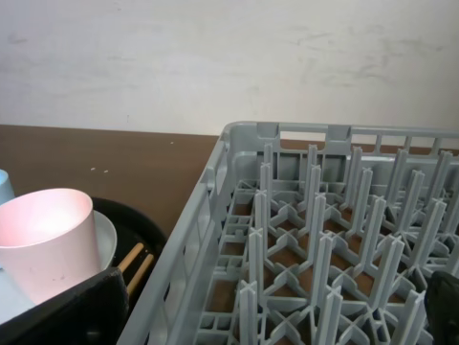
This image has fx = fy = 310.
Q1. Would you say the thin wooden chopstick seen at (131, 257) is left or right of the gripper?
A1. Left.

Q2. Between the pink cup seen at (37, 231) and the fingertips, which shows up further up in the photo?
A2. The pink cup seen at (37, 231).

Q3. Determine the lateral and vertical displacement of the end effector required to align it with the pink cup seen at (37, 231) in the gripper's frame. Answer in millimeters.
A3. Left by 213 mm, then down by 94 mm.

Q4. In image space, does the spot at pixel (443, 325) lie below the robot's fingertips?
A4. Yes.

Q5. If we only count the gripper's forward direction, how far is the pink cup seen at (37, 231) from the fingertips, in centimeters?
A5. 16 cm.

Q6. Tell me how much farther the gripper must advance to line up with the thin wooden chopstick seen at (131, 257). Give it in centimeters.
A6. 19 cm.

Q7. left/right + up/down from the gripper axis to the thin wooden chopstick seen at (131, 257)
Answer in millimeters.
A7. Left by 150 mm, then down by 147 mm.

